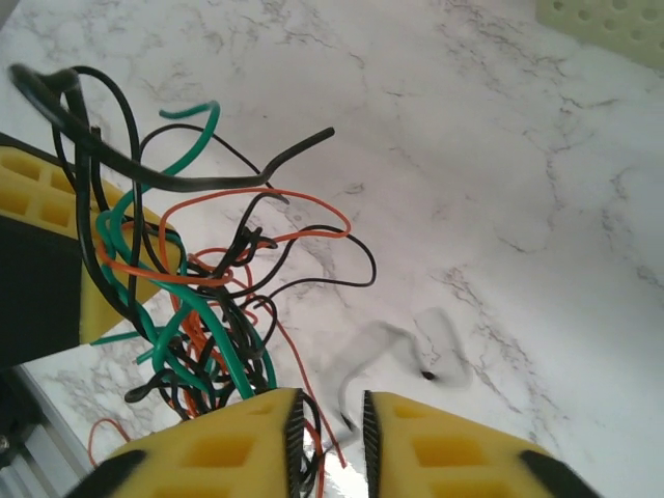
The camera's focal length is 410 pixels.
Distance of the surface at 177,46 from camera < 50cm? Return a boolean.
True

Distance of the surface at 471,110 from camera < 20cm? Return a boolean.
False

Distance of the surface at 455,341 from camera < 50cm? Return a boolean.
True

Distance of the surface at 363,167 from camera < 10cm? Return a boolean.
False

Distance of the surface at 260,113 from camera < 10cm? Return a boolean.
False

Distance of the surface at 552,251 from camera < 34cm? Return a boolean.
True

